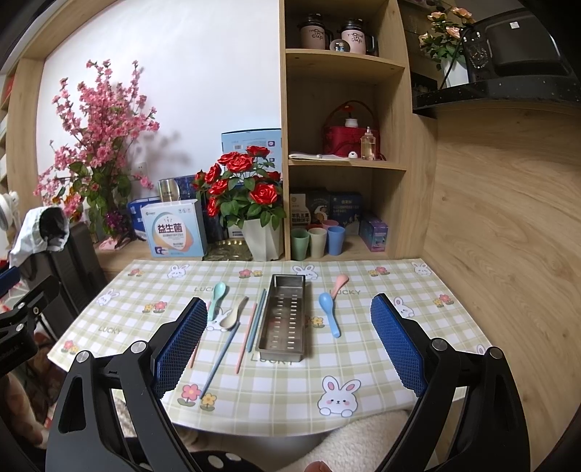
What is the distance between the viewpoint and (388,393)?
322mm

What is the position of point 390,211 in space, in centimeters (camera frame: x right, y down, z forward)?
(42.1, -12.0, 83.6)

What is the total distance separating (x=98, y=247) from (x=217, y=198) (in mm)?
989

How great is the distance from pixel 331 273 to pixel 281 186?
348 millimetres

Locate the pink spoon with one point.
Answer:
(340, 285)

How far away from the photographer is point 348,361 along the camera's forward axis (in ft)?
1.344

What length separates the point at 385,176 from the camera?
0.847 metres

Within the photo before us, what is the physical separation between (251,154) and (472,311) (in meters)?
0.864

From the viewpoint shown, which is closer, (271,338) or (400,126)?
(271,338)

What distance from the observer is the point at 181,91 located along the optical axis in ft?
2.846

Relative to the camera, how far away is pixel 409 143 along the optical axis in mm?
632

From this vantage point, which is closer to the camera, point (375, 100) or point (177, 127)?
point (375, 100)

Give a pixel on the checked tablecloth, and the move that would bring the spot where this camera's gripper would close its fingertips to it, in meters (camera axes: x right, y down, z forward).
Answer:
(276, 399), offset (-0.019, 0.252, 0.205)

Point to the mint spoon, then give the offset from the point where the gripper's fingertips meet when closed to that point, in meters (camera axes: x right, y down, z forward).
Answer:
[219, 289], offset (-0.198, 0.107, 0.505)

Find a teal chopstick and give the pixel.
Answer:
(256, 320)

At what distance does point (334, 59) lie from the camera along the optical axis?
0.556 m

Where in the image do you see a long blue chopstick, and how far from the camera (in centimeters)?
(220, 358), 42.3 centimeters

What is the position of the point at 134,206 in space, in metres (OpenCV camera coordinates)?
(-0.833, -0.192, 1.019)

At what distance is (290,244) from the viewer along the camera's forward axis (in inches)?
32.89

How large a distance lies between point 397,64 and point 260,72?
633mm

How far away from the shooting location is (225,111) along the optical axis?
92.6 cm

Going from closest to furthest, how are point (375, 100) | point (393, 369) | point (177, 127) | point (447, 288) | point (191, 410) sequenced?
point (191, 410) → point (393, 369) → point (447, 288) → point (375, 100) → point (177, 127)

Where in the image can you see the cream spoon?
(234, 315)
